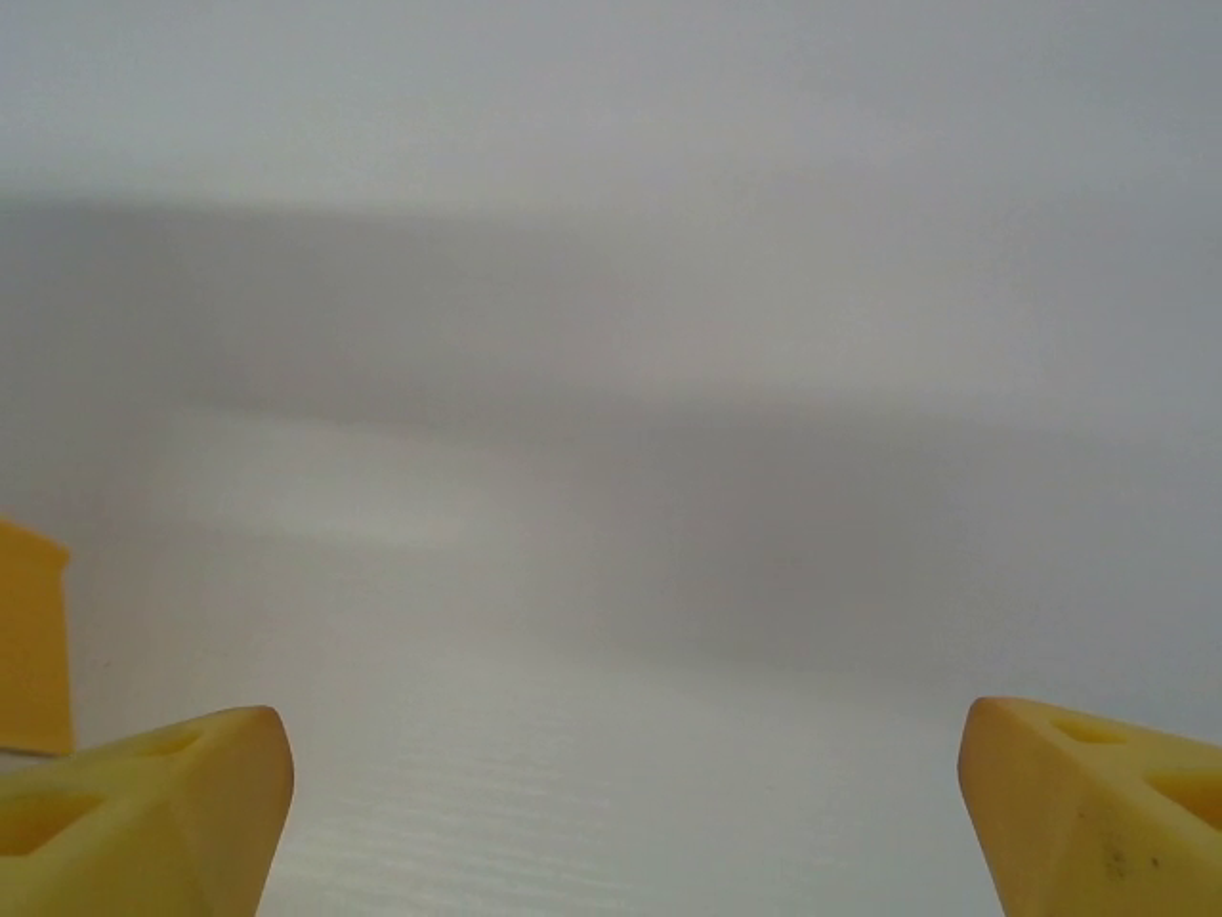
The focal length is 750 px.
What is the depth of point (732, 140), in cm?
32.0
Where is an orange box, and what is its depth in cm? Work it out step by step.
Location: (31, 640)
Endpoints: (37, 533), (37, 753)
Size in the image = 753 - 533 = 220 px
Physical size ≈ 7.3 cm
Depth = focal length * physical size / size in the image = 750 * 7.3 / 220 = 24.9 cm
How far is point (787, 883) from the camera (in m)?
0.204
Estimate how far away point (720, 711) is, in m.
0.224
